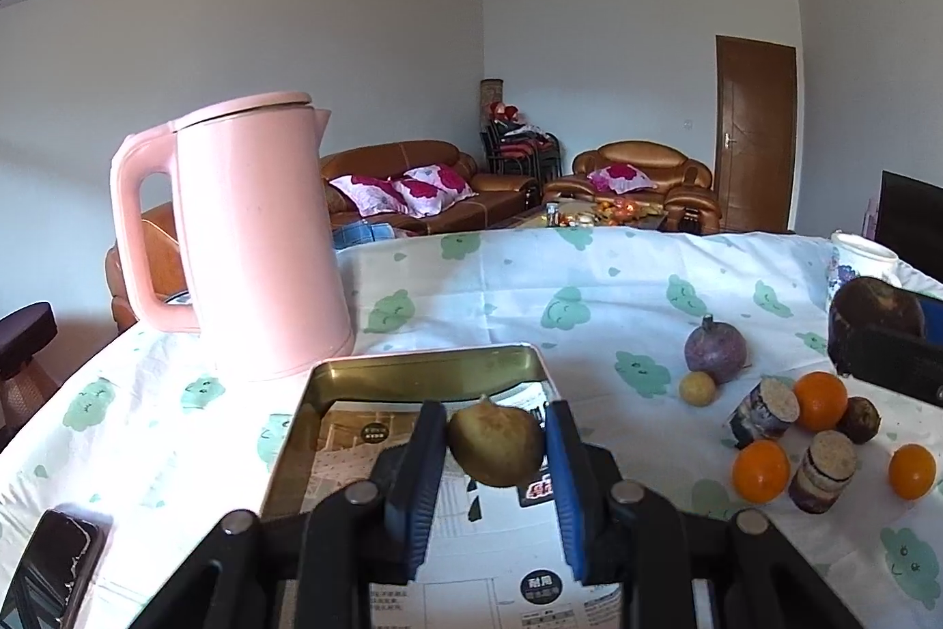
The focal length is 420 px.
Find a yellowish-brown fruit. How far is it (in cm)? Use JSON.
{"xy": [495, 447], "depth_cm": 10.9}
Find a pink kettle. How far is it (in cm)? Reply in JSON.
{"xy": [261, 238], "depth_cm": 26.6}
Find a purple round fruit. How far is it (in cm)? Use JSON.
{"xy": [715, 350], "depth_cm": 28.3}
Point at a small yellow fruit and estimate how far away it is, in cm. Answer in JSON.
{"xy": [696, 389], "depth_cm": 27.0}
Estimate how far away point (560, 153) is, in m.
4.302
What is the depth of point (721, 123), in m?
3.530
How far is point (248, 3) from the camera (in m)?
1.786
